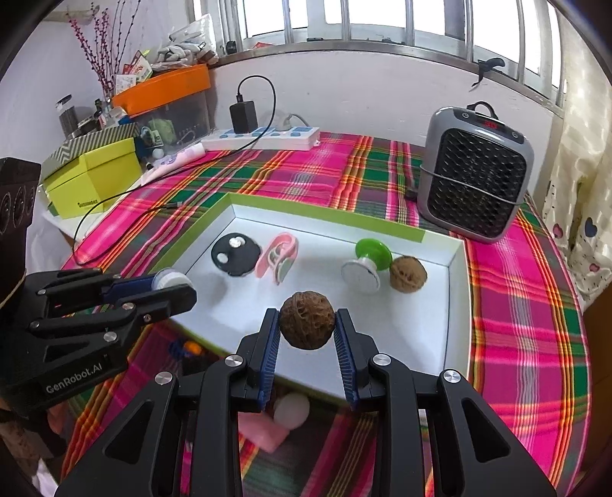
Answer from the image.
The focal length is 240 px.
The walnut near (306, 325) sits 10.7 cm from the camera.
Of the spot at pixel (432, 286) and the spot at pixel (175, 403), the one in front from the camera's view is the spot at pixel (175, 403).
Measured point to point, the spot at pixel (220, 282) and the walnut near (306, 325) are 12.1 cm apart.
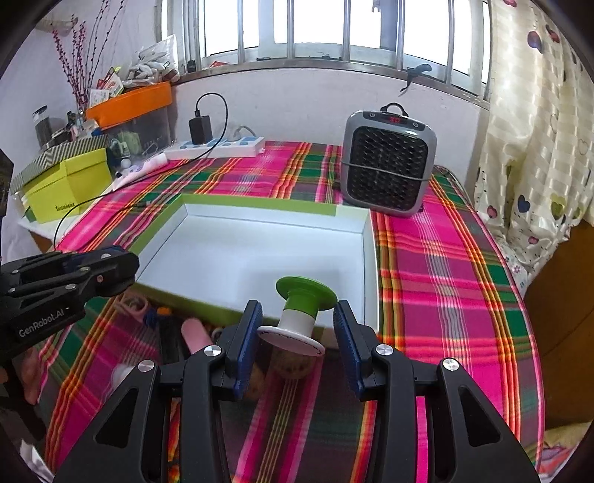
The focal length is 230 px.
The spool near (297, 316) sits 10.4 cm from the camera.
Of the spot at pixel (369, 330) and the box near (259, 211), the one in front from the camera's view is the spot at pixel (369, 330).
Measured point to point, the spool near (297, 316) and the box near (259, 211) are 19.0 cm apart.
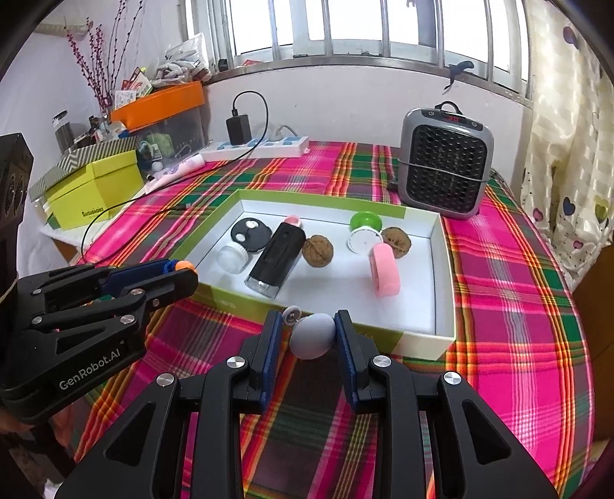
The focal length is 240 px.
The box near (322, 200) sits 25.3 cm from the camera.
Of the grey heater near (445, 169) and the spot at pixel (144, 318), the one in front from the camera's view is the spot at pixel (144, 318).
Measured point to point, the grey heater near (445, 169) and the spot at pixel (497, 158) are 44.4 cm apart.
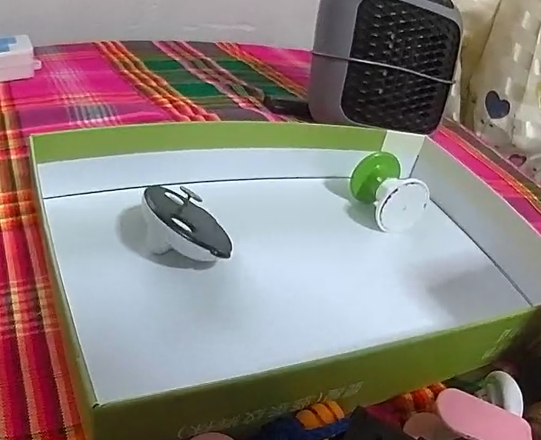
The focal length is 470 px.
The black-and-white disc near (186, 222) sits 17.9 cm from the camera.
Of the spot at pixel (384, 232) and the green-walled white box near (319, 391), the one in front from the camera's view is the green-walled white box near (319, 391).
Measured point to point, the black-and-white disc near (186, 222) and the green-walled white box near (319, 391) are 8.4 cm apart.
